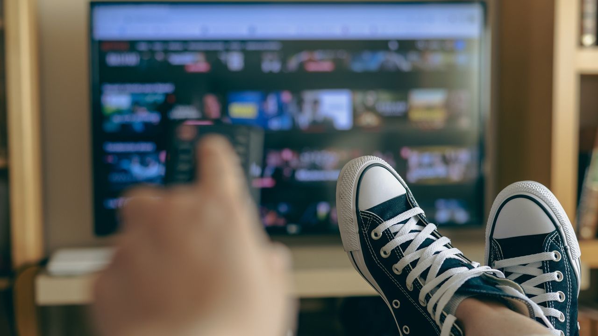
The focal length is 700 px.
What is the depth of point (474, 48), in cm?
106.1
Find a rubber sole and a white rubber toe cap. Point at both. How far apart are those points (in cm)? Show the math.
Rubber sole: pixel (552, 212), depth ≈ 74.8 cm
White rubber toe cap: pixel (521, 219), depth ≈ 75.7 cm
Difference in the image plane ≈ 3.1 cm
Depth difference = 75.7 − 74.8 = 0.9 cm
Distance = √(difference in the image plane² + depth difference²) = √(3.1² + 0.9²) = 3.2 cm
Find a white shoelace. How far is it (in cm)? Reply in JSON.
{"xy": [537, 278], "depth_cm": 72.9}
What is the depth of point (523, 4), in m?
1.082
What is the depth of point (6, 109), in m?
0.981
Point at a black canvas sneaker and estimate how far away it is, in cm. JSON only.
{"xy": [537, 250], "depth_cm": 74.7}
